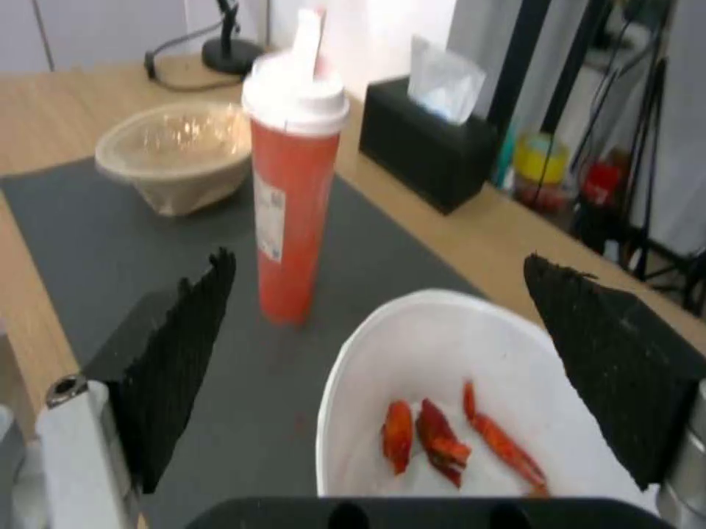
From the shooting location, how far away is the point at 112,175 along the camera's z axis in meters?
0.390

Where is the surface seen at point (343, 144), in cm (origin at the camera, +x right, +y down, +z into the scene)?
(-1.8, -17.0, 67.1)

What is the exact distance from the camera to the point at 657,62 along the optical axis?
189.5 centimetres

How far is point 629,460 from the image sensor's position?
0.084m

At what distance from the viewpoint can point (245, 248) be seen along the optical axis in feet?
1.458

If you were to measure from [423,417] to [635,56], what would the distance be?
1.951 meters

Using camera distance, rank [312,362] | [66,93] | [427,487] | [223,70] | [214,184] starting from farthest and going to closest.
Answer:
[223,70] → [66,93] → [214,184] → [312,362] → [427,487]

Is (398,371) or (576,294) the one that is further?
(398,371)

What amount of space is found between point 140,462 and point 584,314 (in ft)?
0.367

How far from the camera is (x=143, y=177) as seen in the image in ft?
1.256

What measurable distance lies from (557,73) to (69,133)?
123.9 cm

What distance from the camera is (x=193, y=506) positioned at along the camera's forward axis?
0.264 metres

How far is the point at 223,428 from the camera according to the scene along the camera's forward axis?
0.302 m

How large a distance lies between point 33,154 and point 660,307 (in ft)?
3.022

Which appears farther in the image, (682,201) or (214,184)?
(682,201)

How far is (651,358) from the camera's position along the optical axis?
3.04 inches

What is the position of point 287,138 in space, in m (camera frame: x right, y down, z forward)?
(-0.049, -0.071, 0.268)

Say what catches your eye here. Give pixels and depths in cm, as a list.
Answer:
- red food scraps (448, 442): 29.9 cm
